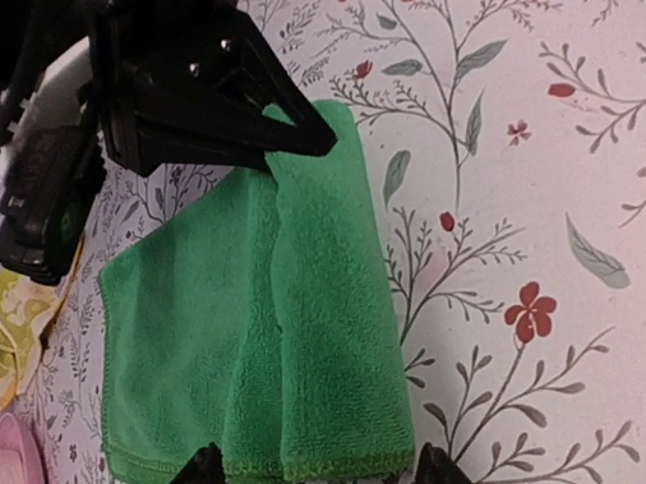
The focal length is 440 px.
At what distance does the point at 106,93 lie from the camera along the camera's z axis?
16.1 centimetres

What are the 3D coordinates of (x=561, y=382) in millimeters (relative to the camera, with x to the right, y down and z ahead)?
(73, 43, 115)

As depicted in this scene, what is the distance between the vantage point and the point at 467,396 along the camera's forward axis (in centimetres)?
13.3

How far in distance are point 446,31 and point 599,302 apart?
0.15 m

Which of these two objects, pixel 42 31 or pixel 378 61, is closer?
pixel 42 31

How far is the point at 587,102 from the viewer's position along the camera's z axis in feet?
0.45

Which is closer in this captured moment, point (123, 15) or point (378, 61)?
point (123, 15)

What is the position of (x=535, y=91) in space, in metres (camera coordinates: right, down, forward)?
(0.085, -0.060, 0.153)

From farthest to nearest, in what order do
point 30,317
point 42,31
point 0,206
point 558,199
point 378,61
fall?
point 30,317, point 378,61, point 42,31, point 558,199, point 0,206

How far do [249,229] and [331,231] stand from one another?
2.18 inches

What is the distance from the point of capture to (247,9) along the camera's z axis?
0.35 metres

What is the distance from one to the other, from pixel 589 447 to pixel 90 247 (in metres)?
0.42

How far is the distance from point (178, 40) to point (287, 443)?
6.10 inches

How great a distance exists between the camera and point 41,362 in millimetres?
391

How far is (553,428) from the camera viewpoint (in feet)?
0.37

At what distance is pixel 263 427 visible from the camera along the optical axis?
5.86 inches

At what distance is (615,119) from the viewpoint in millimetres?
128

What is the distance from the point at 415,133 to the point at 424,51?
0.160 ft

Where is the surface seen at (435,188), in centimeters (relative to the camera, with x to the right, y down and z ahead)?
(4.5, -2.1, 16.9)

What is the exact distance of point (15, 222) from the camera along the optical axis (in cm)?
11.4

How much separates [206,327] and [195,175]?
0.13m

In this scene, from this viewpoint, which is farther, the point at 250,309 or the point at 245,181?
the point at 245,181

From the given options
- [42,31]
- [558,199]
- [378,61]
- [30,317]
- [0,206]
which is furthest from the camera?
[30,317]
